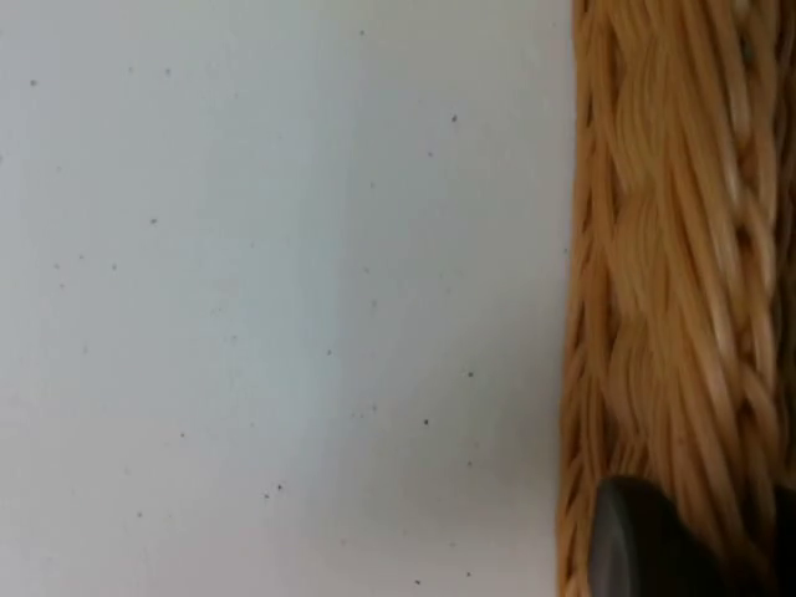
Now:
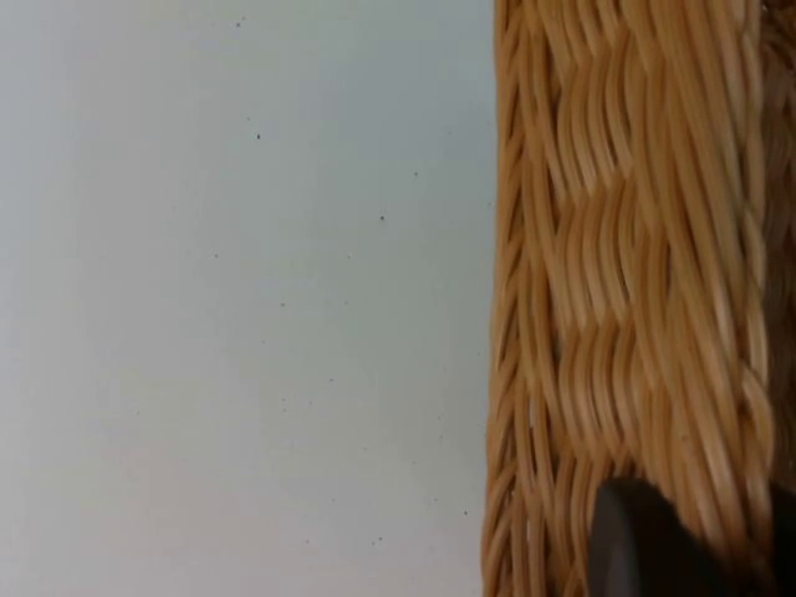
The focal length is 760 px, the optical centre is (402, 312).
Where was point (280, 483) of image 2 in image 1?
[69, 416]
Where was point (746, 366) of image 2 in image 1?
moved
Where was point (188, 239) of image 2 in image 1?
out of view
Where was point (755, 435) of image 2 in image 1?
moved
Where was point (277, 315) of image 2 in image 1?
[19, 101]
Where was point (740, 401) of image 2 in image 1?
moved
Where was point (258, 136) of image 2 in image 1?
out of view
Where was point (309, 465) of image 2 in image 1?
[124, 377]
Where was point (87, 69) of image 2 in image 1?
out of view
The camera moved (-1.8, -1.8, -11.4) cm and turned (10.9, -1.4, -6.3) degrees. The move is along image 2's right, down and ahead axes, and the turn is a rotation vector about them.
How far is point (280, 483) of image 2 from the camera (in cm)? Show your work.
Same point in image 1: (69, 416)
Lens distortion: small
With the camera's turn undone = (69, 416) rotated by (-10.9, 1.4, 6.3) degrees = (60, 529)
Disparity in x = 60 - 280 = -220 px
Pixels from centre = 60 - 402 = -342 px
Depth = (focal length * move right - pixels from centre * move ahead) / disparity = (760 * (-1.8) - (-342) * (-11.4)) / (-220) = (-1368 - 3898.8) / (-220) = -5266.8 / (-220) = 23.9 cm
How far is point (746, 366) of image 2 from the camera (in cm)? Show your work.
Same point in image 1: it moved, so can't triangulate
Estimated depth ≈ 11.0 cm
